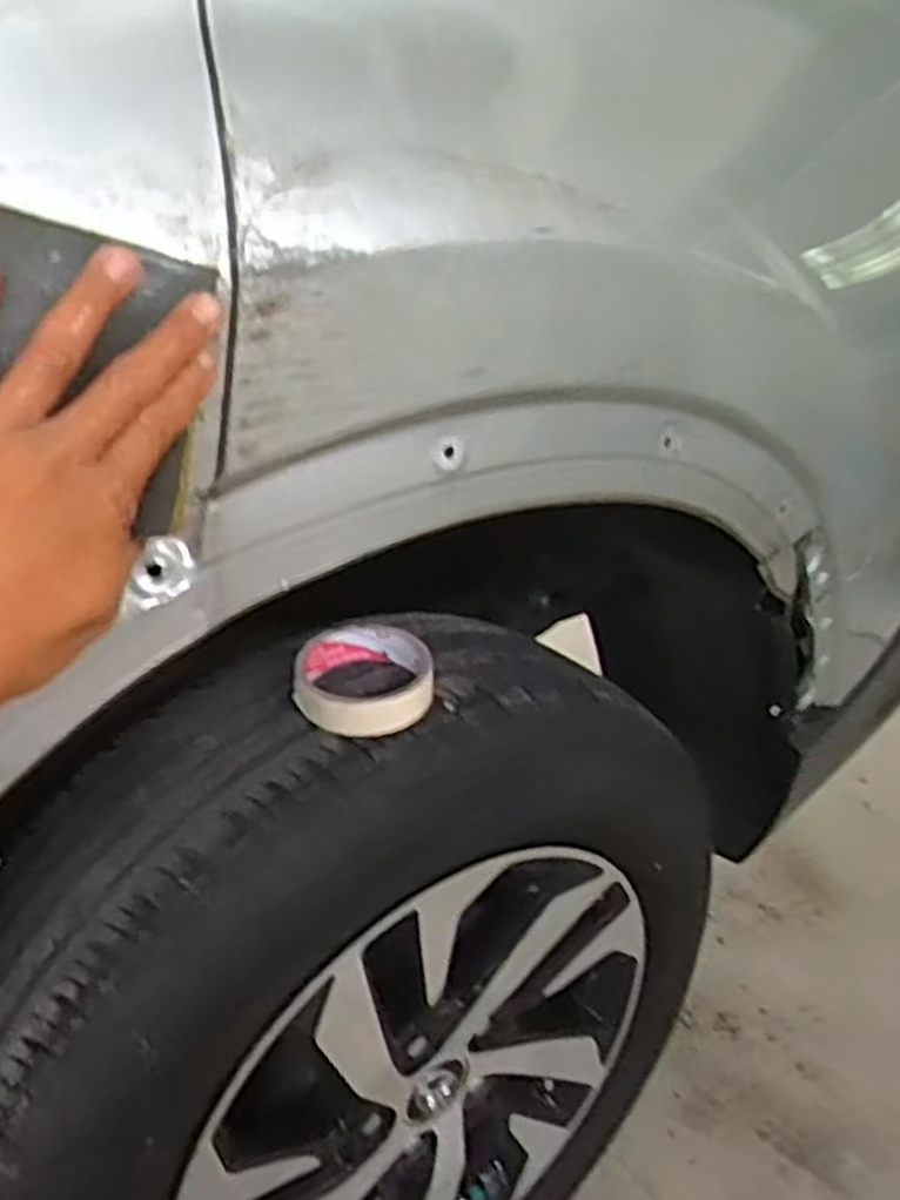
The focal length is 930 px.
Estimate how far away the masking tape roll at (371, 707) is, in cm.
59.4
